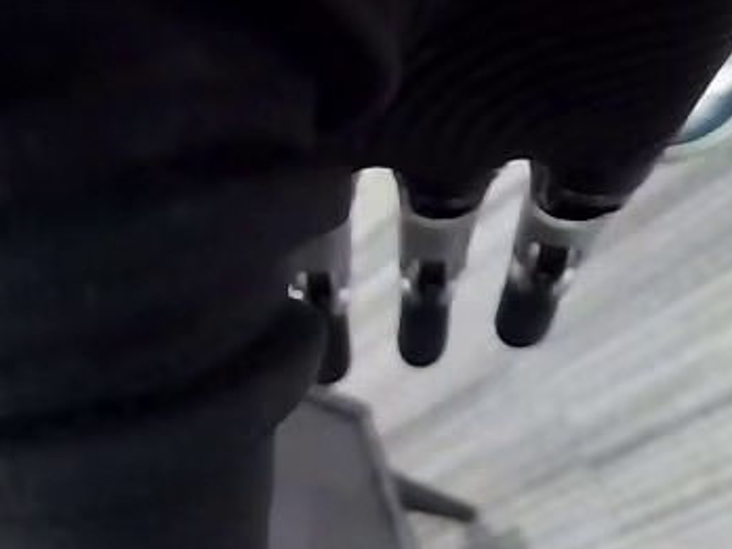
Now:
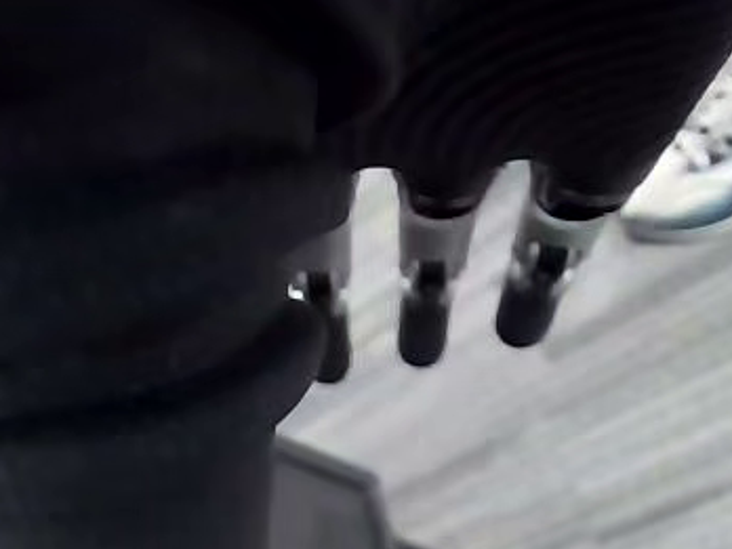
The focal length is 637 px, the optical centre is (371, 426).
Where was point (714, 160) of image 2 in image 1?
hidden
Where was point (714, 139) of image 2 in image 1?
hidden
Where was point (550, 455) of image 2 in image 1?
[540, 387]
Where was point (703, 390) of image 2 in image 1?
[690, 310]
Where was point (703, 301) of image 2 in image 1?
[687, 221]
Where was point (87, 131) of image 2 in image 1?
on the gripper
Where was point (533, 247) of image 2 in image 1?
on the gripper
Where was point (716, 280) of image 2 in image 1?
[699, 199]
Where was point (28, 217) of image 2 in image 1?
on the gripper
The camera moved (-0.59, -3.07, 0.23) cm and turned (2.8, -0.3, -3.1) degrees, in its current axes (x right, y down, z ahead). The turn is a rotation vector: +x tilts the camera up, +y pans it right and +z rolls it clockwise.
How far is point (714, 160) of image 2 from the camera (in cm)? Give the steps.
In image 1: hidden, so can't triangulate
Estimated depth ≈ 64.0 cm
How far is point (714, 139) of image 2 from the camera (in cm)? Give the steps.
In image 1: hidden, so can't triangulate
Estimated depth ≈ 64.3 cm
